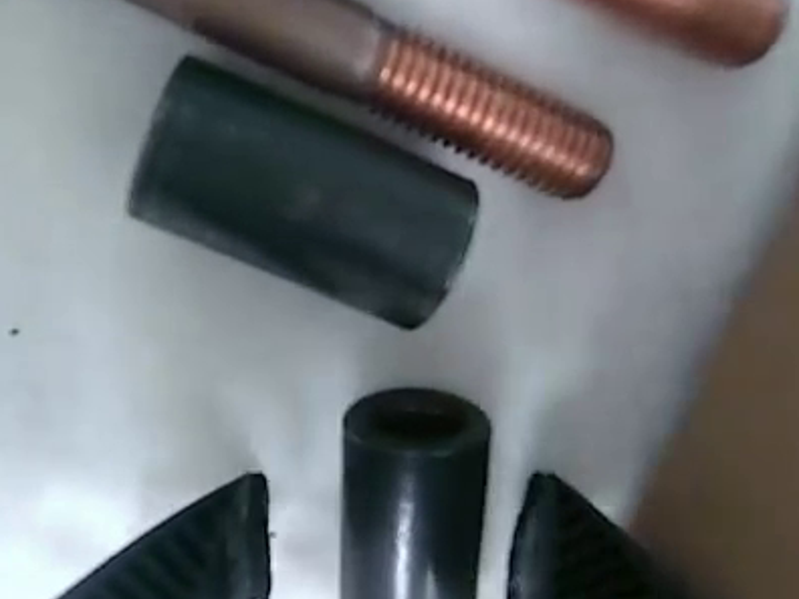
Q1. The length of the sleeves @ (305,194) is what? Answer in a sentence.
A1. From one end to the other, the sleeves @ (305,194) is roughly 1.7 inches.

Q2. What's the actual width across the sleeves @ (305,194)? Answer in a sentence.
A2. From the image, the width of the sleeves @ (305,194) is estimated at 0.8 inches.

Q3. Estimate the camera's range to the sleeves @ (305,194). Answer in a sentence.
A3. The sleeves @ (305,194) sits 4.5 inches from the camera.

